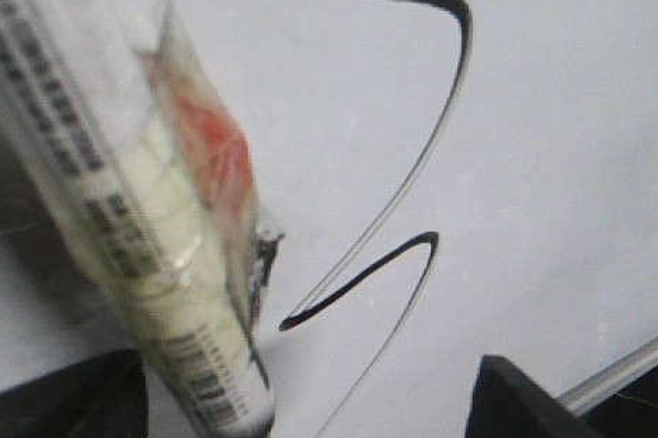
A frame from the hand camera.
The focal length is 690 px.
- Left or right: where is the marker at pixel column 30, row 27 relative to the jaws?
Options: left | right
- left
